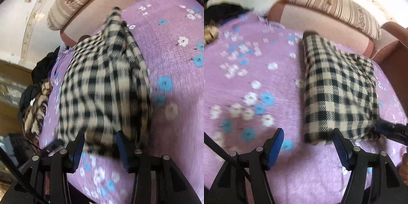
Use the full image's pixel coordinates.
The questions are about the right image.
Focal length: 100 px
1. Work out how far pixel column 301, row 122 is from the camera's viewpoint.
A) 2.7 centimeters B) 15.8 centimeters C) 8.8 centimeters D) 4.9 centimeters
B
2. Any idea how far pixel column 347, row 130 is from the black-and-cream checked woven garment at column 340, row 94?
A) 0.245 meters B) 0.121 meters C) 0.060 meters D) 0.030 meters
C
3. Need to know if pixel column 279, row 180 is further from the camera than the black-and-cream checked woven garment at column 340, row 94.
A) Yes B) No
B
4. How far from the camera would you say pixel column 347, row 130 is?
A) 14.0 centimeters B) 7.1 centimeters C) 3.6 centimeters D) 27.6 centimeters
A
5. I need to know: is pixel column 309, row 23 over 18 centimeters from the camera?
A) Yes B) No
A
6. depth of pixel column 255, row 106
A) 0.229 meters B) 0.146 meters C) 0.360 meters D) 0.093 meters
B
